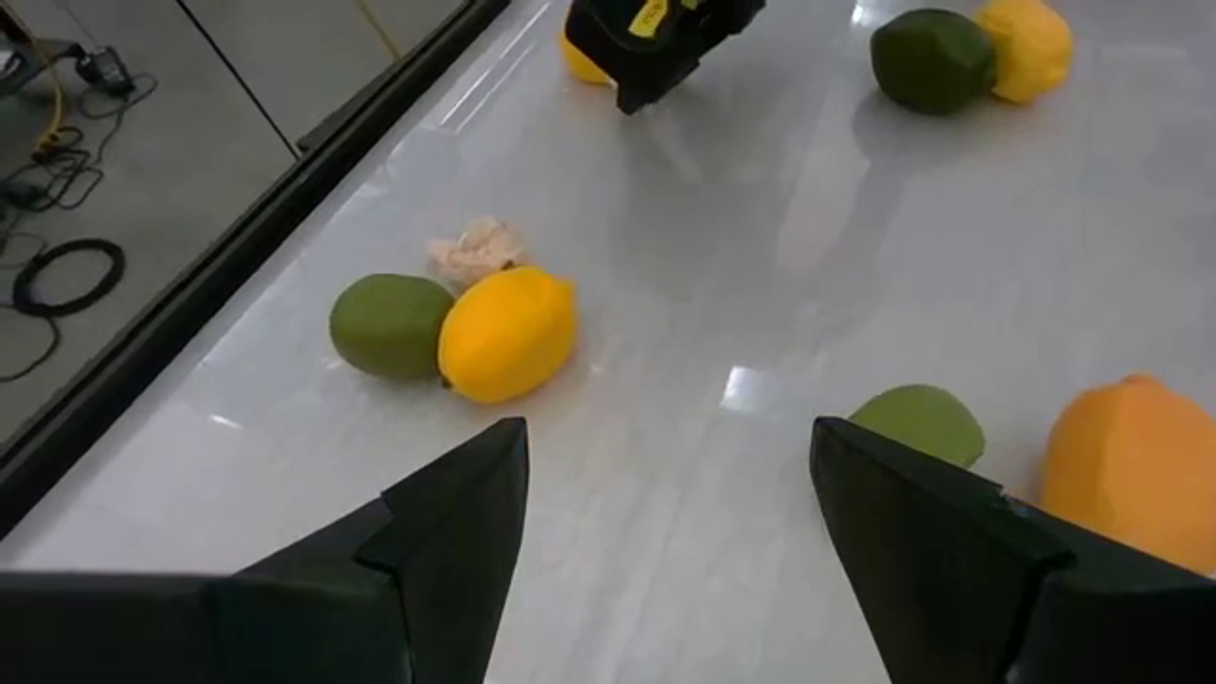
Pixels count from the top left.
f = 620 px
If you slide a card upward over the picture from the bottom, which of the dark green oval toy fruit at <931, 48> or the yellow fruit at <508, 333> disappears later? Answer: The dark green oval toy fruit.
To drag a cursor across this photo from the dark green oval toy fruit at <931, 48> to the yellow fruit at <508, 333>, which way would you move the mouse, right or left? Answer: Left.
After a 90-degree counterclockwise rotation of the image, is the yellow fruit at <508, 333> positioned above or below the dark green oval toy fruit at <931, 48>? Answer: Below.
